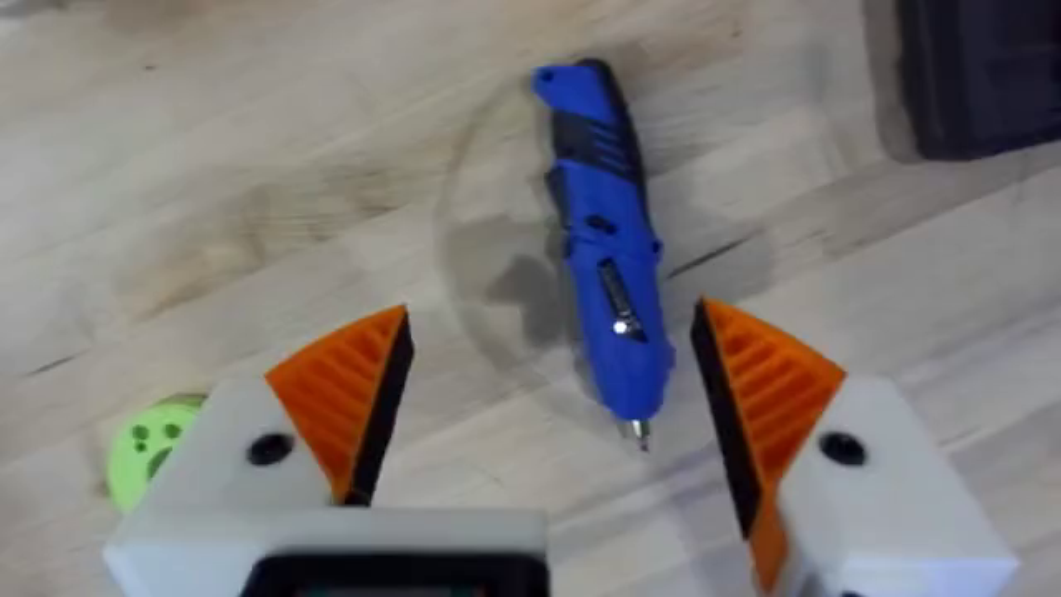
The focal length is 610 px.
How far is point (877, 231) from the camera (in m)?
0.37
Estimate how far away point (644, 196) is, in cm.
33.4
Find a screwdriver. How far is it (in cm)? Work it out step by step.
Location: (600, 249)
Edges: (567, 264), (658, 244)
Apparent size = √((658 - 567)² + (264 - 244)²) = 93 px
True size ≈ 5.1 cm
Depth = focal length · true size / apparent size = 610 · 5.1 / 93 = 33.5 cm
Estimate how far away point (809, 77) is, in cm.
35.6
